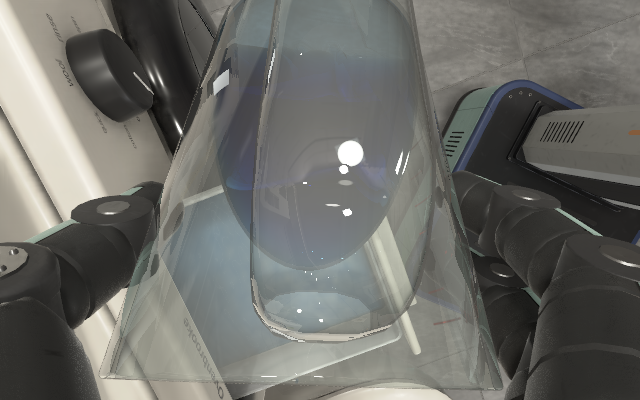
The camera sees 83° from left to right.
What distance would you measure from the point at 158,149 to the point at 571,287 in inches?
12.58

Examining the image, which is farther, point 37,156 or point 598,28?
point 598,28

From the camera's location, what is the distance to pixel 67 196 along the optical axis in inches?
8.45

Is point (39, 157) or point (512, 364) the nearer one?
point (512, 364)

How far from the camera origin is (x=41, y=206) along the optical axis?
8.45 inches

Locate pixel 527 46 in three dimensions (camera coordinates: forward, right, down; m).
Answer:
(1.008, 0.582, -0.430)

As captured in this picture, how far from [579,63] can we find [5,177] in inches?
50.57

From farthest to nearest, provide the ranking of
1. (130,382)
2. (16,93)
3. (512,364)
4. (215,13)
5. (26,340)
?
1. (215,13)
2. (130,382)
3. (16,93)
4. (512,364)
5. (26,340)

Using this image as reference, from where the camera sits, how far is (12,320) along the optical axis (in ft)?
0.22

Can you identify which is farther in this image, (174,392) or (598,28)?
(598,28)

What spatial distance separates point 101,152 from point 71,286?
0.557 feet

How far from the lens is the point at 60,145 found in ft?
0.69

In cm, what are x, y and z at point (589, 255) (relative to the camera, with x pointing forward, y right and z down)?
(8.4, 6.3, 1.3)

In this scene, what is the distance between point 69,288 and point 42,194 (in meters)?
0.16

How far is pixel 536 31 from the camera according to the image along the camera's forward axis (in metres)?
1.00

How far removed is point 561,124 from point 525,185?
17.0cm

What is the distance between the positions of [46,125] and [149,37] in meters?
0.16

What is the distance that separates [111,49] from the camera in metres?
0.25

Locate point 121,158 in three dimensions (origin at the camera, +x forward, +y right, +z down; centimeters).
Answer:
(25.3, -14.0, -2.9)

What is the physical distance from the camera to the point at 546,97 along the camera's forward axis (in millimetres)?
781

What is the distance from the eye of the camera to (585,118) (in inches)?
25.00

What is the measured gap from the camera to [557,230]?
0.324 ft

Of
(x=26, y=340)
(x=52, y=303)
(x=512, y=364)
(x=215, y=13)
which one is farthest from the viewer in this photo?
(x=215, y=13)
